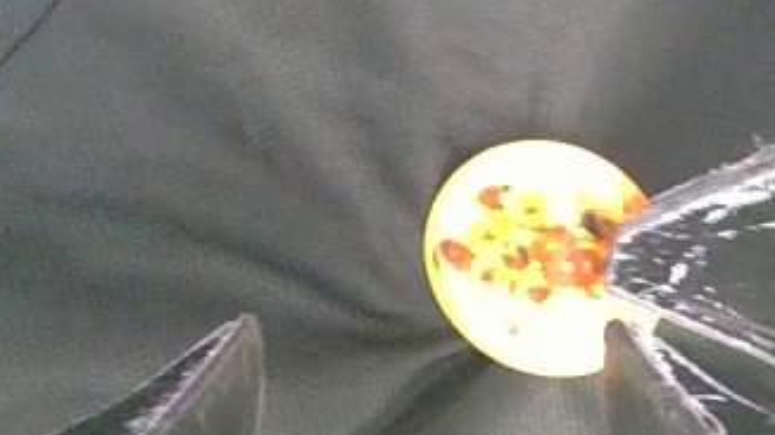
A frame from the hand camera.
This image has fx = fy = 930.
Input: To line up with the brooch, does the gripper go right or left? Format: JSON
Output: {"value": "right"}
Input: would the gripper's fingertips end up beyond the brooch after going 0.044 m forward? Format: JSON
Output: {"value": true}
